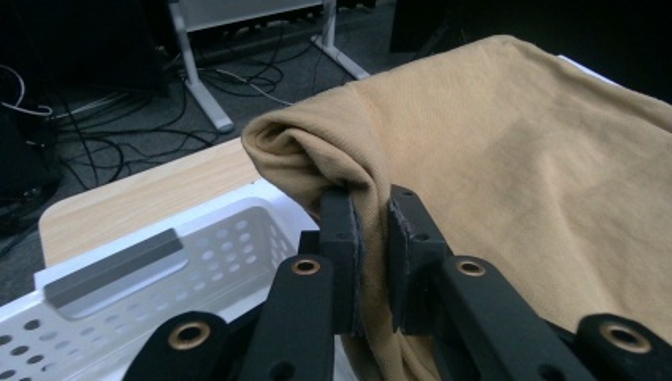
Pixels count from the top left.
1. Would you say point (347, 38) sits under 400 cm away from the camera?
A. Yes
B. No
A.
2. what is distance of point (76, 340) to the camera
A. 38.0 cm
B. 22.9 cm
B.
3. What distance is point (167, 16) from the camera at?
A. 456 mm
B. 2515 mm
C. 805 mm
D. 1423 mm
D.
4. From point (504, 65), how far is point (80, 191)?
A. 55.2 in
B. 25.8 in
A.
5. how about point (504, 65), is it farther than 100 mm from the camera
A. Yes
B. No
A.
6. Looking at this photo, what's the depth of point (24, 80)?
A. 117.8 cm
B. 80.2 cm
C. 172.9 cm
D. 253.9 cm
A.
